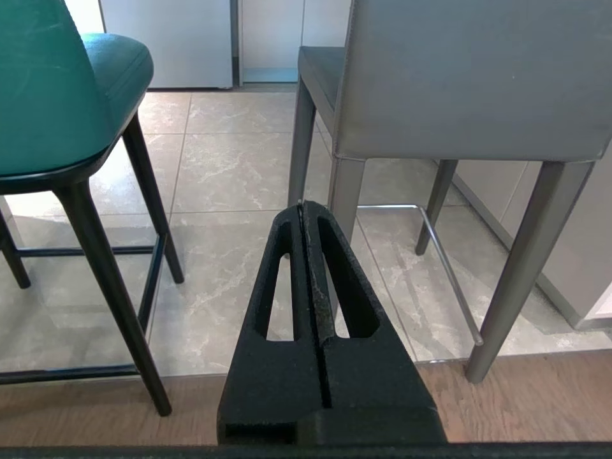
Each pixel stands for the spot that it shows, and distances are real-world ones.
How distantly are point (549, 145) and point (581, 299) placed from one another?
0.565 metres

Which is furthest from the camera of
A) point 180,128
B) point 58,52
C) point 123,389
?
point 180,128

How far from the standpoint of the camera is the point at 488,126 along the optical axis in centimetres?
57.6

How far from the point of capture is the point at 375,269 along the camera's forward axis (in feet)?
4.043

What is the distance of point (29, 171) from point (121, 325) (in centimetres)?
32.1

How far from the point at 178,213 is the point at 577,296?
1.138 m

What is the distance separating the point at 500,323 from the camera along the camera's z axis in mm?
831

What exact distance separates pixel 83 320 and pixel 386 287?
0.805 meters

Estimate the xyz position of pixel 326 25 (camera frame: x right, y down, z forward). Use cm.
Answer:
(10.9, -112.6, 228.0)

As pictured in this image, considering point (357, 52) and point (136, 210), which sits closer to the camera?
point (357, 52)

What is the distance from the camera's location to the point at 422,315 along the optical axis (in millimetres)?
1104

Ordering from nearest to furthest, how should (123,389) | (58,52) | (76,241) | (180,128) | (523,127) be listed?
(58,52)
(523,127)
(123,389)
(76,241)
(180,128)

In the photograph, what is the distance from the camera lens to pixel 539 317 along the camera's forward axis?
113.0cm

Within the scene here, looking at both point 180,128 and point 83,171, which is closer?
point 83,171

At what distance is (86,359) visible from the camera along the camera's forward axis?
0.896 m

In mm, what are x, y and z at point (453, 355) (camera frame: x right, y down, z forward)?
(349, 301, 1012)

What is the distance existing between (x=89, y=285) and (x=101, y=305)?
0.088 metres

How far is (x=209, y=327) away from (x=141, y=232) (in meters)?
0.452

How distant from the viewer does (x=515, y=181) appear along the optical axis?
3.968 feet

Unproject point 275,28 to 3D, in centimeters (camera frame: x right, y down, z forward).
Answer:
(-17.0, -110.3, 224.5)

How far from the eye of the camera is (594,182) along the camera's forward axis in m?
0.957

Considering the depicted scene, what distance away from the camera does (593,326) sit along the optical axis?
111.6cm

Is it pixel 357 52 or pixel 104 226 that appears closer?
pixel 357 52
